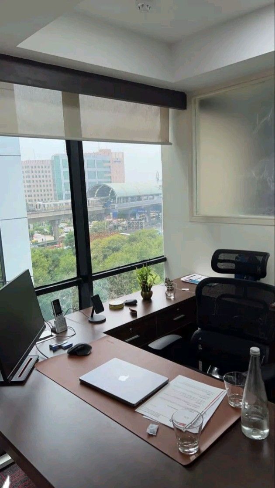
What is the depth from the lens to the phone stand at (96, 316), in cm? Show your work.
Opposite edges: (91, 310), (105, 321)
Physical span across the line of sight ≈ 10.3 cm
Span in pixels = √((105 - 91)² + (321 - 310)²) = 18 px
Focal length ≈ 330 px
Depth = focal length × physical span / span in pixels = 330 × 10.3 / 18 = 188.8 cm
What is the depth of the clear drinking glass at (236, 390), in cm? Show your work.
Opposite edges: (237, 371), (231, 407)
Physical span across the line of sight ≈ 11.9 cm
Span in pixels = √((237 - 231)² + (407 - 371)²) = 36 px
Depth = focal length × physical span / span in pixels = 330 × 11.9 / 36 = 109.1 cm
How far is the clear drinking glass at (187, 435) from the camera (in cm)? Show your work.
Opposite edges: (187, 409), (187, 455)
Physical span across the line of sight ≈ 12.9 cm
Span in pixels = 455 - 409 = 46 px
Depth = focal length × physical span / span in pixels = 330 × 12.9 / 46 = 92.5 cm
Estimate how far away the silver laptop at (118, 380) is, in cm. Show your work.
Opposite edges: (79, 378), (168, 382)
Physical span across the line of sight ≈ 33.6 cm
Span in pixels = √((168 - 79)² + (382 - 378)²) = 89 px
Depth = focal length × physical span / span in pixels = 330 × 33.6 / 89 = 124.6 cm
